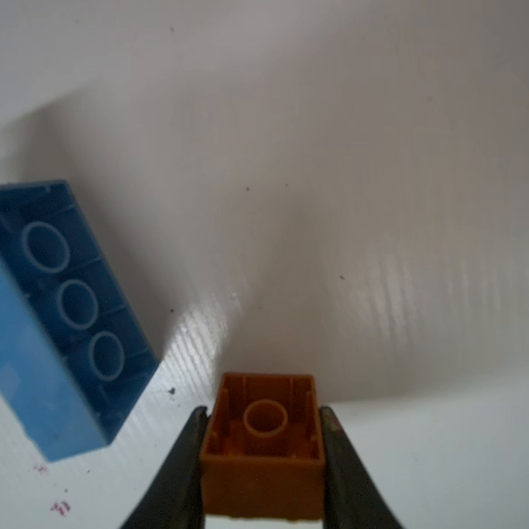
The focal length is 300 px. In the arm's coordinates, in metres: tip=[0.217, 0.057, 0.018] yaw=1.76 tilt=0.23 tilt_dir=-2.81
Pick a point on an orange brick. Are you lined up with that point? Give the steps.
Orange brick: pixel (262, 467)
Where the gripper would land: (263, 429)
Offset right in the picture ~ 0.001 m
Offset up in the picture ~ 0.009 m, ignoring height (the point only appears below the landing spot because of the viewpoint)
Picture right, in the arm's axes = (cos(yaw), sin(yaw)) = (cos(1.76), sin(1.76)) = (-0.188, 0.982)
Picture up, in the arm's axes = (-sin(yaw), cos(yaw)) = (-0.982, -0.188)
Move = offset right * picture right + offset up * picture up = 0.001 * (-0.188, 0.982) + 0.009 * (-0.982, -0.188) = (-0.009, -0.001) m
New position = tip + move = (0.217, 0.057) + (-0.009, -0.001) = (0.208, 0.056) m
Length of the move = sqrt((-0.009)**2 + (-0.001)**2) = 0.009 m
Lined up (within 0.02 m)? 0.009 < 0.02, so yes
